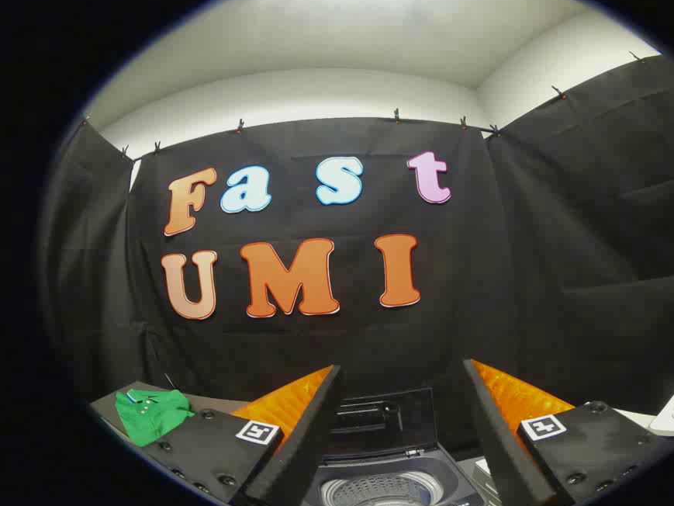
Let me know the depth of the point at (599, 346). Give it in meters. Roughly 0.471 meters from the viewpoint.
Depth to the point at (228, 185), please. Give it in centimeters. About 109.3 centimeters from the camera.
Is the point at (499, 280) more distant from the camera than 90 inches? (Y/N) N.
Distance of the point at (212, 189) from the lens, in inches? Maybe 43.1 inches.
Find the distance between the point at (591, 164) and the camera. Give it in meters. About 0.540 meters from the camera.
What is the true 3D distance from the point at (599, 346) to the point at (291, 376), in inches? My estimate is 48.1 inches.
